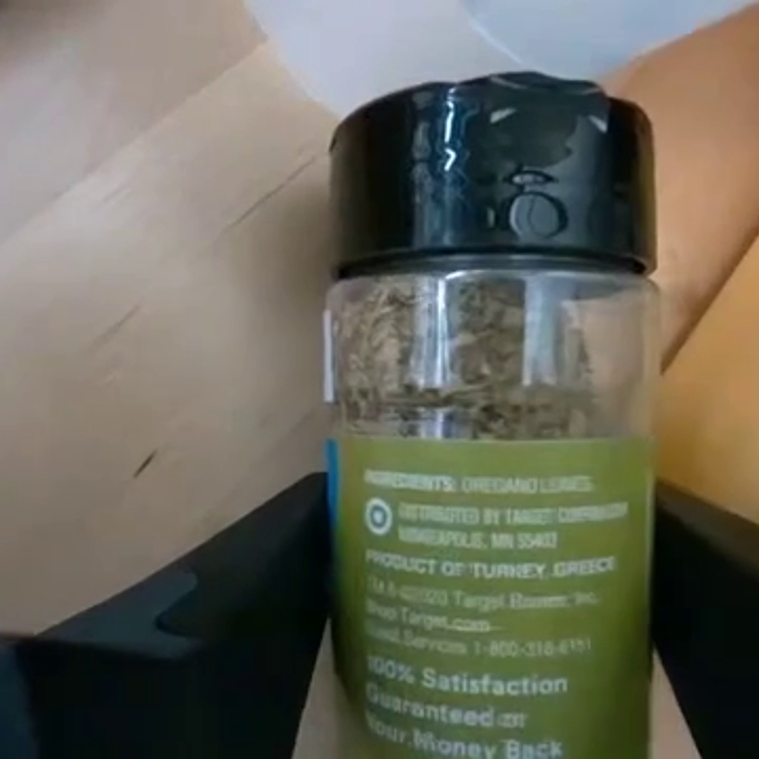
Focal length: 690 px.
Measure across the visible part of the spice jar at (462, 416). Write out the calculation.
Real size ~ 3.9 cm
Edges: (334, 416), (650, 416)
Size in pixels = 650 - 334 = 316 px
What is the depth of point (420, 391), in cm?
7.7
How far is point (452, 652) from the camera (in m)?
0.07
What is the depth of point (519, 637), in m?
0.07
